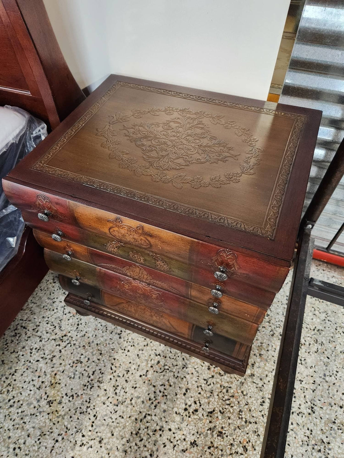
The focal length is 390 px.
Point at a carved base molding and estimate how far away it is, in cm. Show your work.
Position in the image: (159, 336)
Opposite edges: (66, 298), (245, 368)
Size in pixels = sqrt((245 - 66)^2 + (368 - 298)^2) = 192 px
Real size ≈ 54.0 cm
Distance from the camera = focal length * real size / size in pixels = 390 * 54.0 / 192 = 109.7 cm
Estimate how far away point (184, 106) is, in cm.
98.9
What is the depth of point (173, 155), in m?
0.870
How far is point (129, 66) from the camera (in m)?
1.093
